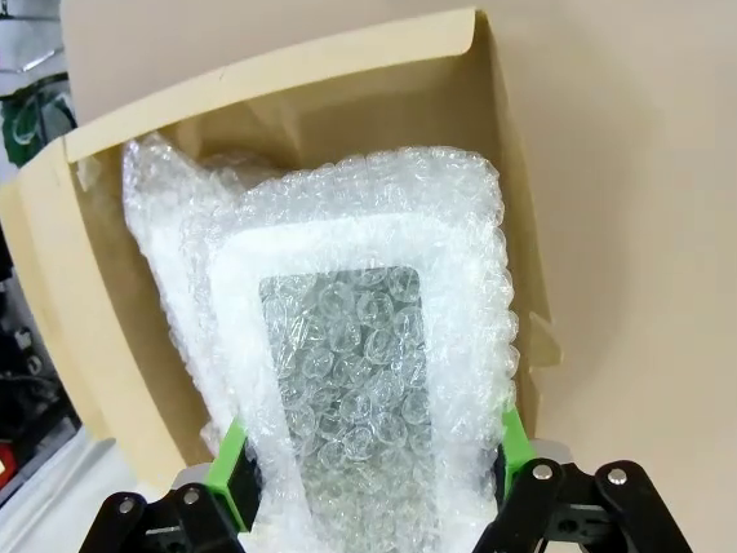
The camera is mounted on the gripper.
Is the gap between the camera and the spot at <49, 531> smaller than 2 metres?
=> Yes.
Could you figure out which of the spot at <598, 505> and the spot at <631, 264> is farther away?
=> The spot at <631, 264> is farther.
The spot at <464, 348> closer than 0.2 metres to the lens?
=> Yes.
How far away does the spot at <525, 526> sit from the point where this was shot? A rough figure will do.
=> About 0.08 metres.
